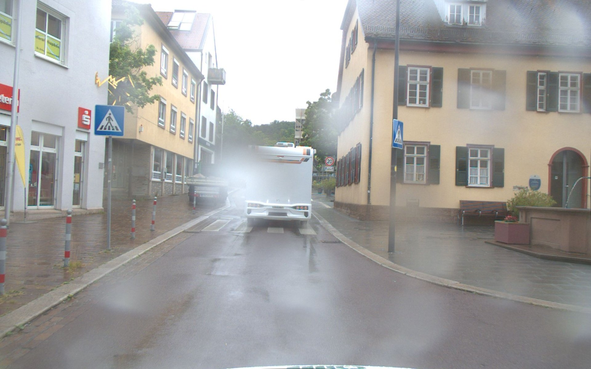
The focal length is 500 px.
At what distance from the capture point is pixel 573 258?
9.99 metres

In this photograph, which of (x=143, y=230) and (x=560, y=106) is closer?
(x=143, y=230)

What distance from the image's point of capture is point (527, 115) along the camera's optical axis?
67.6 feet

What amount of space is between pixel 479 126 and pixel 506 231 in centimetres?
874

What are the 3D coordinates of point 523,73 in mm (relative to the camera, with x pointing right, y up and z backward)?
(9276, 4259, -20648)

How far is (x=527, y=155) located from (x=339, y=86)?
543 inches

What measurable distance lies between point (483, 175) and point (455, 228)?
8.01 ft

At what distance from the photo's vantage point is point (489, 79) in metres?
20.8

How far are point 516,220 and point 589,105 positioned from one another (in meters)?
10.7

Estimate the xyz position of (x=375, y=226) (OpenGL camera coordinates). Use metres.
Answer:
(3.06, -1.77, -20.36)

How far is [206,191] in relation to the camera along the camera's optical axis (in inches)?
1031

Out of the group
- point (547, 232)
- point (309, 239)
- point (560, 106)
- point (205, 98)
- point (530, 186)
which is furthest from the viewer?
point (205, 98)

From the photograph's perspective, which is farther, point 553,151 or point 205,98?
point 205,98

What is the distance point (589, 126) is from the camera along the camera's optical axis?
2065 centimetres

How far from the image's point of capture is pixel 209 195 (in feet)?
86.1

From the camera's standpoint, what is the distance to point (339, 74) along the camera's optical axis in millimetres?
31051

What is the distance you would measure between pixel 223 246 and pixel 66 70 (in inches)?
360

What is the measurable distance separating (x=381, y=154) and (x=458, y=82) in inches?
169

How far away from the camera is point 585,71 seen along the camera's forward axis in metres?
20.7

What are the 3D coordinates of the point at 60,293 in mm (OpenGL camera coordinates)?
(-3091, -1373, -6412)

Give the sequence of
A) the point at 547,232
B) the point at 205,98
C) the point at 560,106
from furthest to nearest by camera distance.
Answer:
the point at 205,98, the point at 560,106, the point at 547,232

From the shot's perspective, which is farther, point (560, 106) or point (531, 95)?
point (560, 106)

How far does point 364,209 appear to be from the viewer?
2031cm
